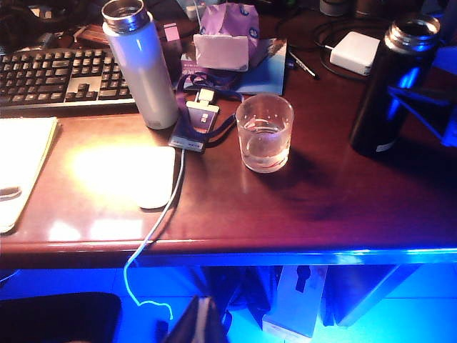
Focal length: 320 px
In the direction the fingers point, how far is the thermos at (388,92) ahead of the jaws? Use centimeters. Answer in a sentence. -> The forward offset of the thermos at (388,92) from the gripper's fingertips along the gripper's pointing direction is 33.6 centimeters.
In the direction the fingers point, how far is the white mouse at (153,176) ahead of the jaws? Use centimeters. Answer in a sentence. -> The forward offset of the white mouse at (153,176) from the gripper's fingertips along the gripper's pointing direction is 36.5 centimeters.
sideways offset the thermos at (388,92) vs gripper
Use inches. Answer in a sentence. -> For the fingers to line up with the thermos at (388,92), the hand should shift 7.7 inches right.
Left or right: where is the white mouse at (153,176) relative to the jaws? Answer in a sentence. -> The lateral correction needed for the white mouse at (153,176) is to the left.
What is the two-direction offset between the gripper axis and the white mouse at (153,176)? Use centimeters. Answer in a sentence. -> The alignment correction needed for the white mouse at (153,176) in the tool frame is 11.8 centimeters left and 16.6 centimeters down.
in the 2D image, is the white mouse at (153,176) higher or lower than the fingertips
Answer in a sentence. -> In the 2D image, the white mouse at (153,176) appears higher than the fingertips.
